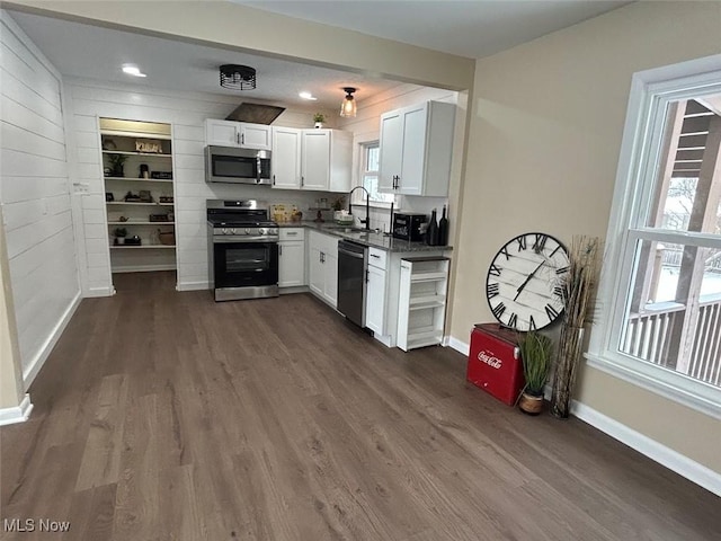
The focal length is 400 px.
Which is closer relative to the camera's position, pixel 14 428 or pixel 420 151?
pixel 14 428

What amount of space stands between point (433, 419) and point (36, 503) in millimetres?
1999

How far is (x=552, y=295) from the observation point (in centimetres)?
266

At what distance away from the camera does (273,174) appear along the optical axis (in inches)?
205

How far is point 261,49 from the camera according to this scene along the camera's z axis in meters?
2.50

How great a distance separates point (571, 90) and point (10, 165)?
361cm

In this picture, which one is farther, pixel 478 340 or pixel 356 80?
pixel 356 80

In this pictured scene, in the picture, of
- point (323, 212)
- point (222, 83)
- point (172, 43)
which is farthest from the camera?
point (323, 212)

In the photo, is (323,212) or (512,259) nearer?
(512,259)

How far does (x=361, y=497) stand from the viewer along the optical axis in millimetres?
1814

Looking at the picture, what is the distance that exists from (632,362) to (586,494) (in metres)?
0.83

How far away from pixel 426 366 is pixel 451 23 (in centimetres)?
247

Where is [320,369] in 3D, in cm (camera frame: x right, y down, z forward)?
(-31, 77, 310)

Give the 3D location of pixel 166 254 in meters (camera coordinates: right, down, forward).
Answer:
(-3.14, -0.26, 6.39)

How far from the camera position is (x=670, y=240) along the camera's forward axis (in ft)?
6.91

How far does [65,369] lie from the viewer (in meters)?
2.94

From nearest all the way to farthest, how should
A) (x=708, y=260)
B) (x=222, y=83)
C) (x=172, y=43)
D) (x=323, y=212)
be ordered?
(x=708, y=260)
(x=172, y=43)
(x=222, y=83)
(x=323, y=212)

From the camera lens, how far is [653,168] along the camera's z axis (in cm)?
217

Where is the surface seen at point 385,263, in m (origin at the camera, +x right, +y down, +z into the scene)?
(0.22, -0.06, 3.44)

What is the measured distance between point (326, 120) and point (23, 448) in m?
4.85

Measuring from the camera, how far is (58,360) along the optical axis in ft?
10.1

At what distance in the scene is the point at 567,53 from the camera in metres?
2.53

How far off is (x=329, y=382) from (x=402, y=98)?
3063 millimetres
